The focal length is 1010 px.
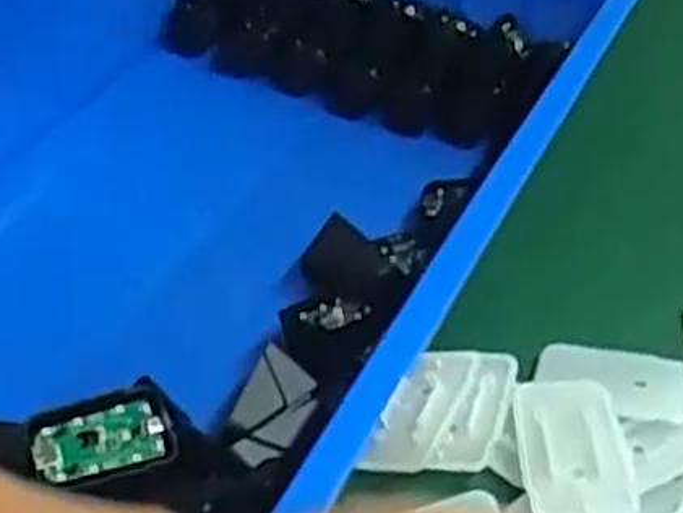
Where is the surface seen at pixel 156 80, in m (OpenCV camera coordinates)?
(-0.145, -0.138, 0.809)

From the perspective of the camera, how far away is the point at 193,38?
81.0 centimetres

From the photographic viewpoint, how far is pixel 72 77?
74.3cm

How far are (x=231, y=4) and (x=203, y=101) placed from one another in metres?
0.078

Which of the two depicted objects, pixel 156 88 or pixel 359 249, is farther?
pixel 156 88

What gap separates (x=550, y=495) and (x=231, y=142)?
1.546 ft

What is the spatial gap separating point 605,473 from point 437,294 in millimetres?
119

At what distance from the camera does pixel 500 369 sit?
449 millimetres

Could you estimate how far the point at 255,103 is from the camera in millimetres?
807

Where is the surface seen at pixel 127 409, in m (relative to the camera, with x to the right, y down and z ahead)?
(-0.110, 0.079, 0.529)

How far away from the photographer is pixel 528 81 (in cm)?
71.0

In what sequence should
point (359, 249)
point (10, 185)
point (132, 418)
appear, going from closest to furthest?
point (132, 418)
point (359, 249)
point (10, 185)

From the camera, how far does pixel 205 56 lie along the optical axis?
820mm

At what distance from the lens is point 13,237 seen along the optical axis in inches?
29.62

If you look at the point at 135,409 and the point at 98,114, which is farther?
the point at 98,114

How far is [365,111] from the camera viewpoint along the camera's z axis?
782 millimetres

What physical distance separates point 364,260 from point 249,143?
194mm

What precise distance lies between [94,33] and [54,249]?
0.524 ft

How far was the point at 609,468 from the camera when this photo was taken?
0.402 m

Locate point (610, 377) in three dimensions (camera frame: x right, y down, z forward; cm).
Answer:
(11.9, 5.4, 44.3)

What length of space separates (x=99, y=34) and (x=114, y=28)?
16 millimetres

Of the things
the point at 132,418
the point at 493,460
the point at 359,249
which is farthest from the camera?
the point at 359,249
